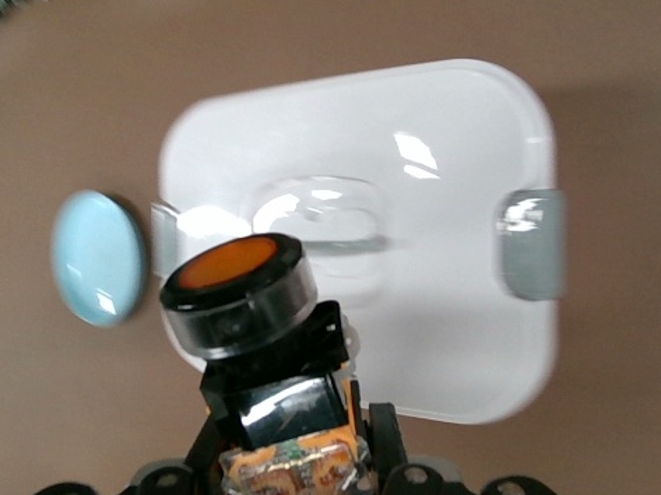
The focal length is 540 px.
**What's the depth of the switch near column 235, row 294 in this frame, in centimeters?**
12.3

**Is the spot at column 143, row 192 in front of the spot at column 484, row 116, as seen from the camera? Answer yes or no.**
No

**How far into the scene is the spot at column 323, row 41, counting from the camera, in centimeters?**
56.6

